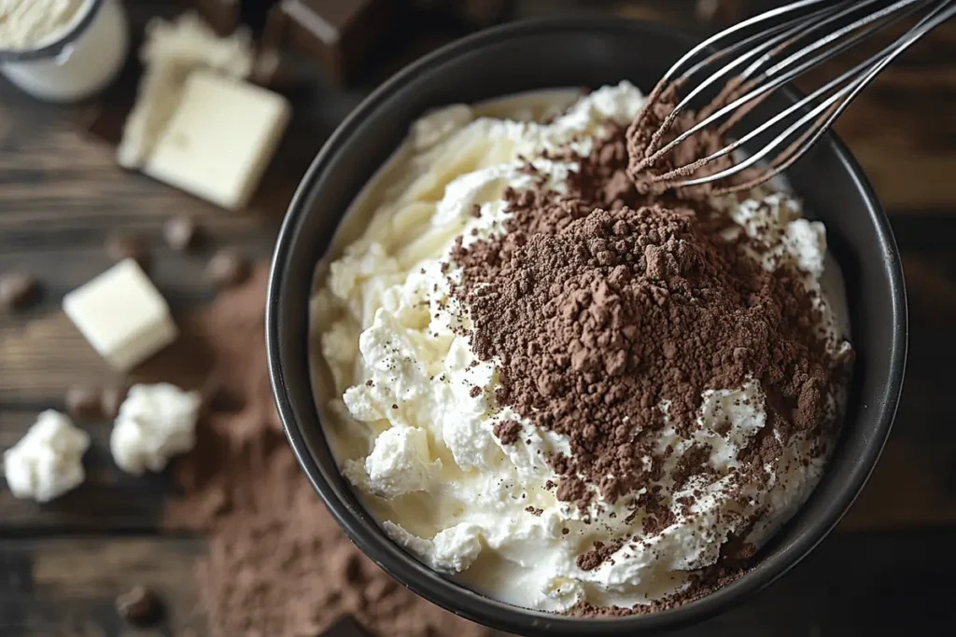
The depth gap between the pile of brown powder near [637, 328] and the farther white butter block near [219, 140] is 5.3 inches.
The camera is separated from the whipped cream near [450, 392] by 16.9 inches.
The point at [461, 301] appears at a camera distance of 16.8 inches.
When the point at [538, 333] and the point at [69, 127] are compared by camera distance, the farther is the point at [69, 127].
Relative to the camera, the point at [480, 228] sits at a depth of 17.4 inches.
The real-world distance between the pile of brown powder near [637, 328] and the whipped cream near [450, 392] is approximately 2.4 inches.
